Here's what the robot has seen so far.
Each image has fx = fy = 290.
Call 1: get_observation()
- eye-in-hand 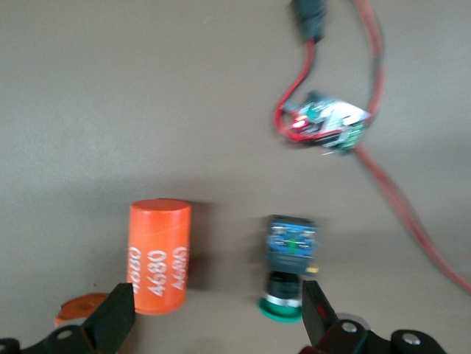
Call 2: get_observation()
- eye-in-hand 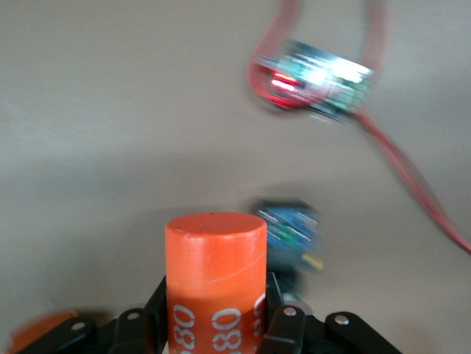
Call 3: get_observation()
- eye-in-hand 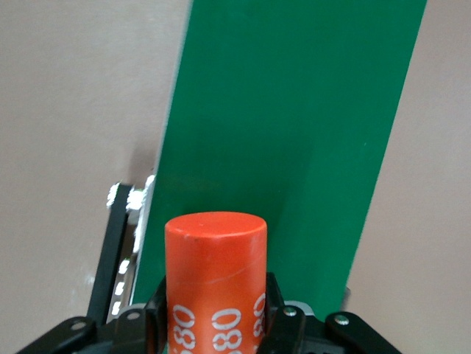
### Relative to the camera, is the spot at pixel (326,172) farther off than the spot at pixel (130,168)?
No

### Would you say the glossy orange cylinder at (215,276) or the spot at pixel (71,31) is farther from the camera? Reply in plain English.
The spot at pixel (71,31), by depth.

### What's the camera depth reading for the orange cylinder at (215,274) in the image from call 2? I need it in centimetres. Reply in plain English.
Looks like 10.9 centimetres.

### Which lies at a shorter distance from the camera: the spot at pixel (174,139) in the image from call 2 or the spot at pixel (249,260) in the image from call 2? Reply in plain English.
I'd say the spot at pixel (249,260) in the image from call 2.

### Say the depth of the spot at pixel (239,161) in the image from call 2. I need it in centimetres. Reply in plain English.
The depth is 19.4 centimetres.

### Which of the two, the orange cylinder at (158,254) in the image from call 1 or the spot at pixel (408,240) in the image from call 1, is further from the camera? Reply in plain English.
The spot at pixel (408,240) in the image from call 1, by depth.

